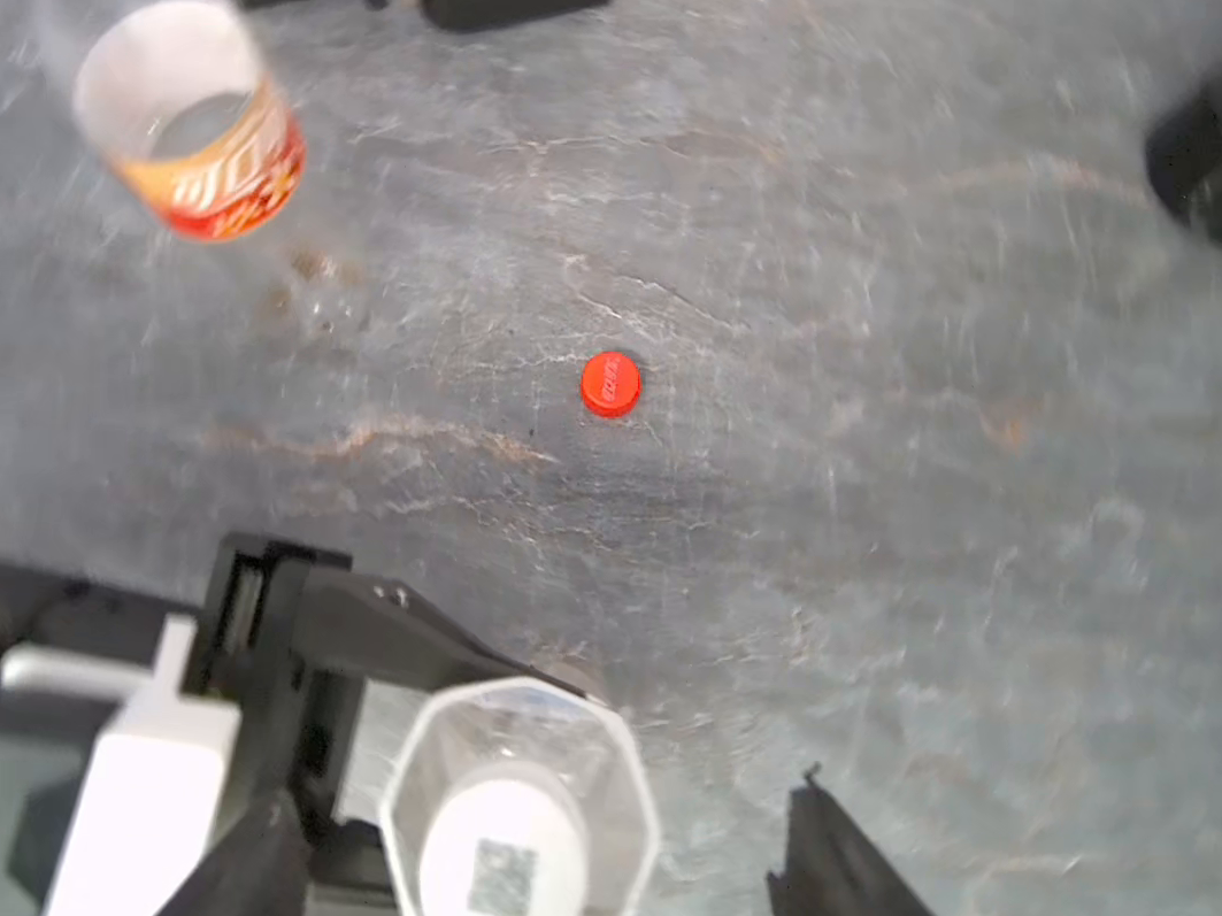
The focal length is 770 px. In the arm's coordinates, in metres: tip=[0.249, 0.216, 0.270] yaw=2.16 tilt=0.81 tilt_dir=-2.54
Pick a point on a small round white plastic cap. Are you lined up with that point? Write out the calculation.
Small round white plastic cap: at (502, 872)
Going straight down, the gripper lands at: (549, 744)
Error right in the picture ≈ -0.007 m
Error up in the picture ≈ -0.011 m
Picture right, in the arm's axes = (cos(yaw), sin(yaw)) = (cos(2.16), sin(2.16)) = (-0.556, 0.831)
Picture up, in the arm's axes = (-sin(yaw), cos(yaw)) = (-0.831, -0.556)
Move = error right × picture right + error up × picture up = -0.007 × (-0.556, 0.831) + (-0.011) × (-0.831, -0.556) = (0.013, 0.000) m
Goal = tip + move = (0.249, 0.216) + (0.013, 0.000) = (0.262, 0.216) m
Length of the move = √(0.013² + 0.000²) = 0.013 m
Lined up (within 0.02 m)? 0.013 < 0.02, so yes
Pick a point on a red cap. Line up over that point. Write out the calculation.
Red cap: at (611, 375)
Going straight down, the gripper lands at: (549, 744)
Error right in the picture ≈ 0.030 m
Error up in the picture ≈ 0.158 m
Picture right, in the arm's axes = (cos(yaw), sin(yaw)) = (cos(2.16), sin(2.16)) = (-0.556, 0.831)
Picture up, in the arm's axes = (-sin(yaw), cos(yaw)) = (-0.831, -0.556)
Move = error right × picture right + error up × picture up = 0.030 × (-0.556, 0.831) + 0.158 × (-0.831, -0.556) = (-0.148, -0.063) m
Goal = tip + move = (0.249, 0.216) + (-0.148, -0.063) = (0.101, 0.153) m
Length of the move = √((-0.148)² + (-0.063)²) = 0.161 m
Lined up already (within 0.02 m)? 0.161 ≥ 0.02, so no
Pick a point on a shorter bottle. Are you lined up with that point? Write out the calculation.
Shorter bottle: at (151, 54)
Going straight down, the gripper lands at: (549, 744)
Error right in the picture ≈ -0.116 m
Error up in the picture ≈ 0.181 m
Picture right, in the arm's axes = (cos(yaw), sin(yaw)) = (cos(2.16), sin(2.16)) = (-0.556, 0.831)
Picture up, in the arm's axes = (-sin(yaw), cos(yaw)) = (-0.831, -0.556)
Move = error right × picture right + error up × picture up = -0.116 × (-0.556, 0.831) + 0.181 × (-0.831, -0.556) = (-0.086, -0.197) m
Goal = tip + move = (0.249, 0.216) + (-0.086, -0.197) = (0.163, 0.019) m
Length of the move = √((-0.086)² + (-0.197)²) = 0.215 m
Lined up (within 0.02 m)? 0.215 ≥ 0.02, so no
